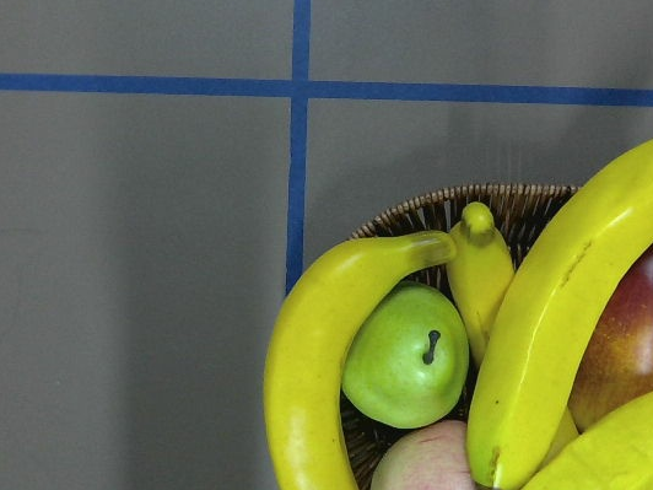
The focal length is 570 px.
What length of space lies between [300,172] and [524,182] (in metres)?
0.135

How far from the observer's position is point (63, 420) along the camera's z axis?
1.199ft

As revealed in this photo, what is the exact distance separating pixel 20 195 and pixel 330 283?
0.214 metres

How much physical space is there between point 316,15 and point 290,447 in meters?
0.243

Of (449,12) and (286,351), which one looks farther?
(449,12)

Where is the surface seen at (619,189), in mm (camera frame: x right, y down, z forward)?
(136, -26, 256)

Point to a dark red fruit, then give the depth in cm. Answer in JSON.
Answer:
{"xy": [647, 322], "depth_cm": 27.0}

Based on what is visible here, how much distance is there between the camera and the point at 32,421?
1.204 ft

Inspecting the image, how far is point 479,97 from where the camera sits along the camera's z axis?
33.3 cm

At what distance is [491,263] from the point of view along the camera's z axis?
10.89 inches

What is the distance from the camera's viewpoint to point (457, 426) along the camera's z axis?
29.0 centimetres

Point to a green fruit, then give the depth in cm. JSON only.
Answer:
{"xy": [403, 353], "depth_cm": 27.0}

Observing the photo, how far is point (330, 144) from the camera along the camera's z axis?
0.341 metres

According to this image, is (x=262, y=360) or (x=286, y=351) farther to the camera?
(x=262, y=360)

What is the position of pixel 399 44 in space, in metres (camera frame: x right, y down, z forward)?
(0.044, -0.119, 0.334)

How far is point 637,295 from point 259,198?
21.4 cm

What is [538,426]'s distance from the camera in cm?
25.4

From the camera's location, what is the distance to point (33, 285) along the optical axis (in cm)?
36.0

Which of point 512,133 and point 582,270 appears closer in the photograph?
point 582,270
